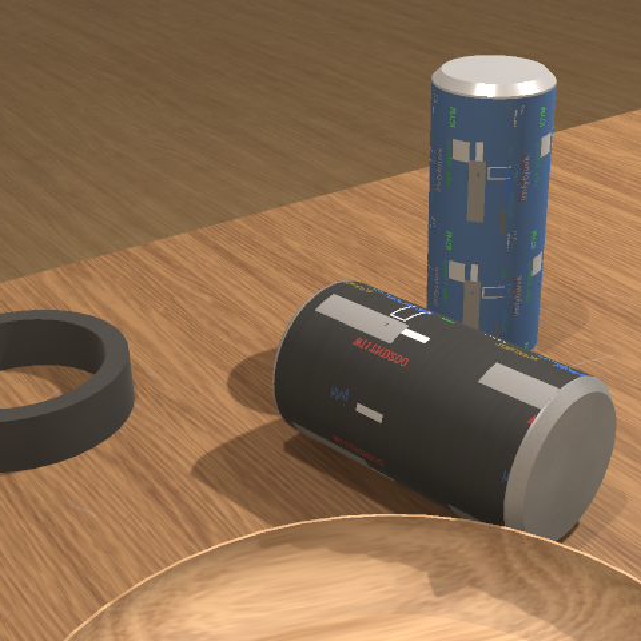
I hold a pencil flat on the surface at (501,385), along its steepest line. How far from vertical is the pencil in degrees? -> 68°
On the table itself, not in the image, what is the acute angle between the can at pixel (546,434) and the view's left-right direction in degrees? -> 45°
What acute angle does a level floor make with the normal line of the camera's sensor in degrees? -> 28°
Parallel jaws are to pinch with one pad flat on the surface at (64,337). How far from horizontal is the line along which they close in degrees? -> 0°
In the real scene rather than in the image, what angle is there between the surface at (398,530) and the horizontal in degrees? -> 73°
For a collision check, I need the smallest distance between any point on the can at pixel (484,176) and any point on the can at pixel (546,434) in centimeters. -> 3.8 centimetres
